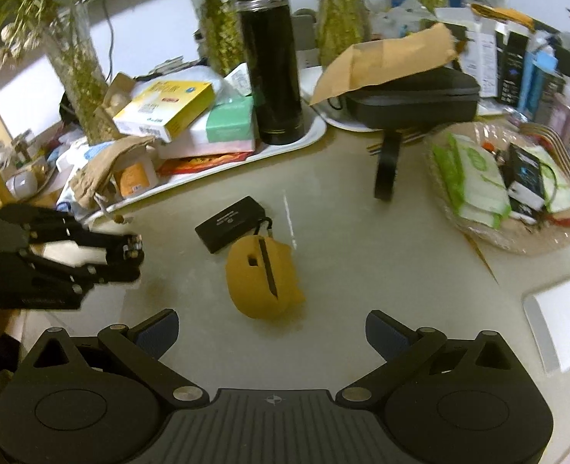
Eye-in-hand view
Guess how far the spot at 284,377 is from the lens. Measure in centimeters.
19.3 cm.
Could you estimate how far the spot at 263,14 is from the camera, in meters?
0.251 m.
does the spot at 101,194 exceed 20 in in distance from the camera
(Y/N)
N.
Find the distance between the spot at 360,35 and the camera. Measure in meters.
0.430 m.
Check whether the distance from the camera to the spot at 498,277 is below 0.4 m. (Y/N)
Y.
